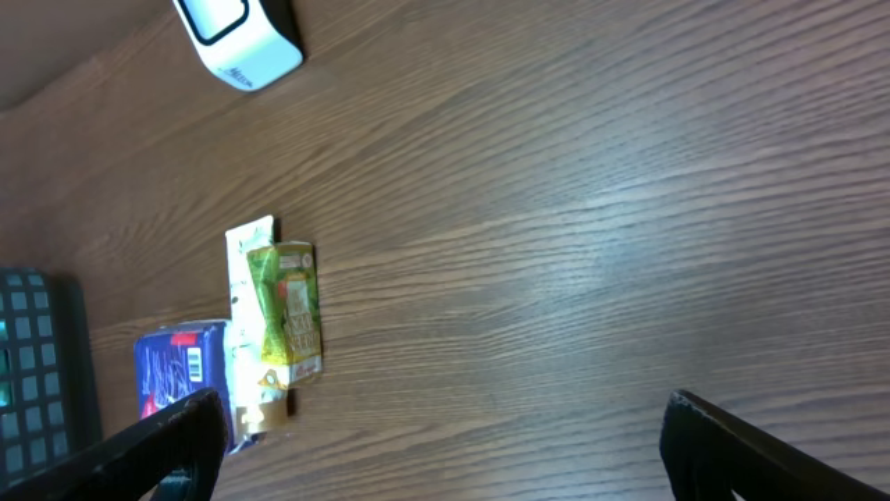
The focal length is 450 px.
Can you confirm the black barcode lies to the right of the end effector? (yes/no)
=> No.
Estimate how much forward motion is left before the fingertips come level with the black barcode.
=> 29.2 centimeters.
